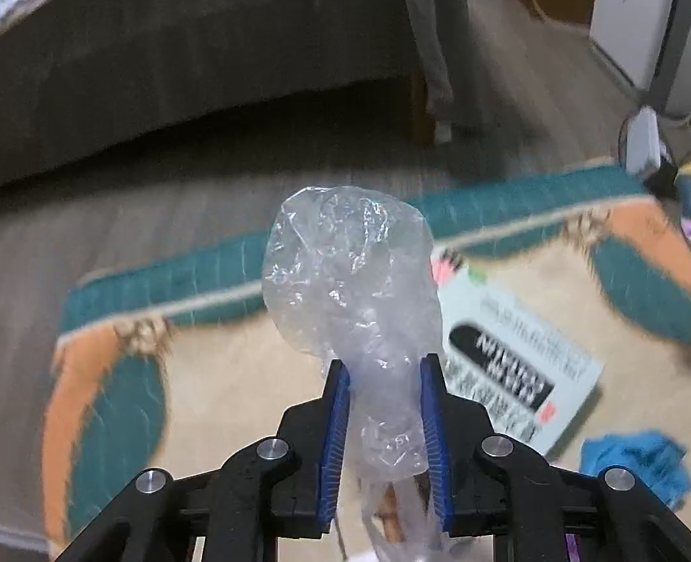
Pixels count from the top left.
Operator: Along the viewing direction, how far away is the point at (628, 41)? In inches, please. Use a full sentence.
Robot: Looking through the camera, the point at (628, 41) is about 28.3 inches away.
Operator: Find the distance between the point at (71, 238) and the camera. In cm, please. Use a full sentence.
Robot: Along the camera's viewing axis, the point at (71, 238) is 71.3 centimetres out.
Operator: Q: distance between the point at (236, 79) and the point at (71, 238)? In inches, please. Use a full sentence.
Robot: The distance separating the point at (236, 79) and the point at (71, 238) is roughly 18.7 inches.
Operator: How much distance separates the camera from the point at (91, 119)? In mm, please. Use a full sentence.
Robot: In camera coordinates, the point at (91, 119) has a depth of 689 millimetres.
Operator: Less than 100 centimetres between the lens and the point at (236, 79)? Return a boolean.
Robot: True
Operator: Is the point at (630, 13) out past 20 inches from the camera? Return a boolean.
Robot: True
